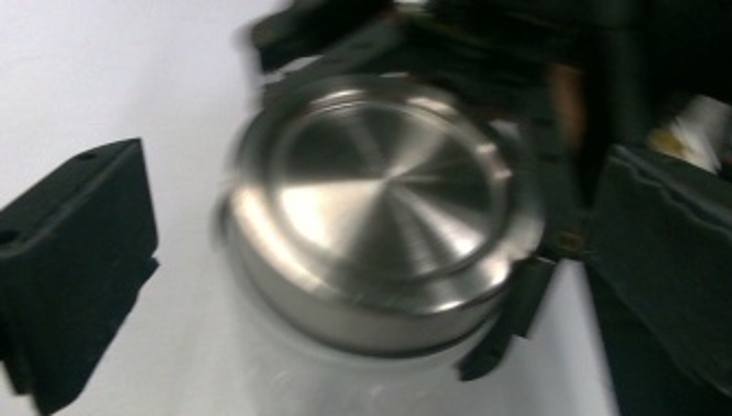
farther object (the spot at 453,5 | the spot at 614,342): The spot at 614,342
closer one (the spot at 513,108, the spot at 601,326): The spot at 513,108
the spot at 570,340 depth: 248 mm
